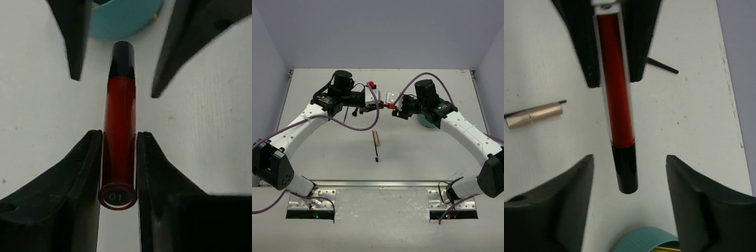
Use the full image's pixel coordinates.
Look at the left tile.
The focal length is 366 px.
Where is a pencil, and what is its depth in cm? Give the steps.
Position in the image: (119, 105)
Edges: (104, 125), (135, 125)
Apparent size = 135 - 104 = 31 px
Real size ≈ 1.2 cm
Distance from the camera = focal length · real size / apparent size = 366 · 1.2 / 31 = 14.2 cm
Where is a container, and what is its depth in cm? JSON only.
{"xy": [121, 12], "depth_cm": 41.1}
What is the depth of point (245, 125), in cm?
39.4
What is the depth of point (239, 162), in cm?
38.4
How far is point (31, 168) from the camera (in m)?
0.462
